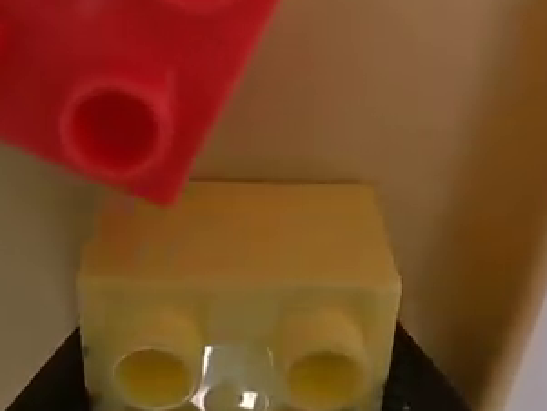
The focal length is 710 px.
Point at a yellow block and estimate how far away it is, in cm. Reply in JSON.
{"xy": [240, 306], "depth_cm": 7.1}
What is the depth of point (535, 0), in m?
0.076
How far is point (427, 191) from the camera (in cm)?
8.6
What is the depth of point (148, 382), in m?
0.073
